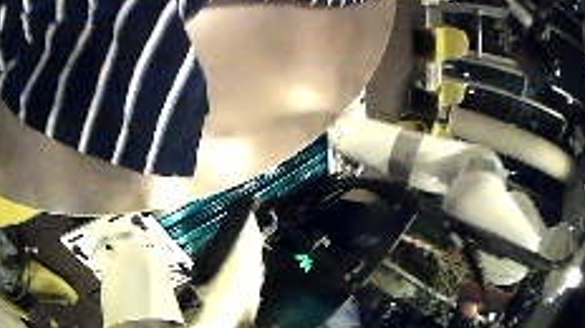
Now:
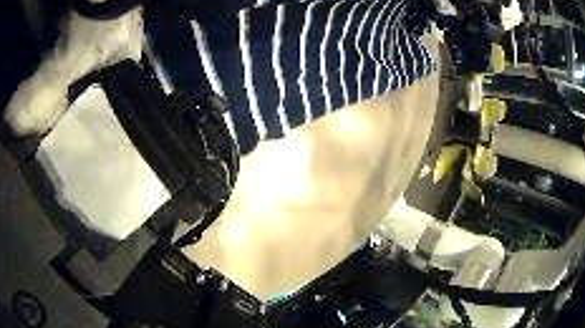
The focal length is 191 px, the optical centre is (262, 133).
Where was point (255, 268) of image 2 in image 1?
hidden
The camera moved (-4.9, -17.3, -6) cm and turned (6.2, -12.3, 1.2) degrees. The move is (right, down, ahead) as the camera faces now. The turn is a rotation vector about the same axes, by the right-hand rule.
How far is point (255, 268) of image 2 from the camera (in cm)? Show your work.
Same point in image 1: hidden, so can't triangulate
Estimated depth ≈ 21.6 cm
